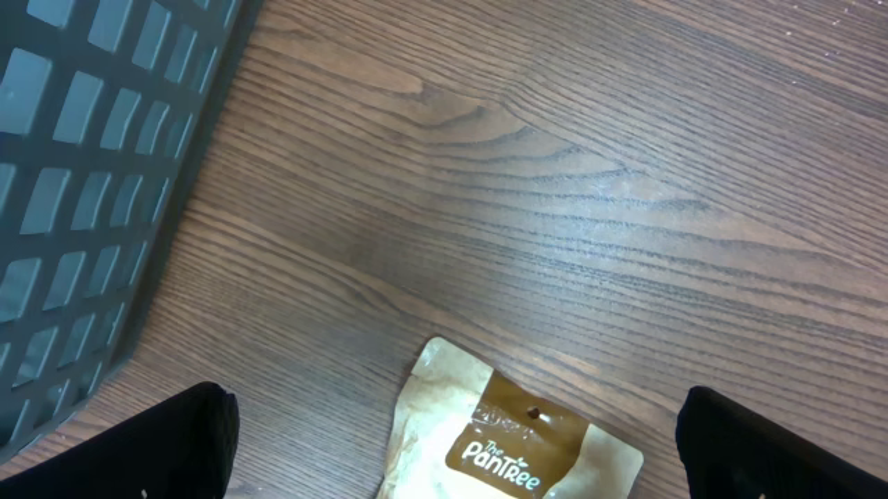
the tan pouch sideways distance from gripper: 26 millimeters right
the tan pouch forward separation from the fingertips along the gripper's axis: 124 millimeters
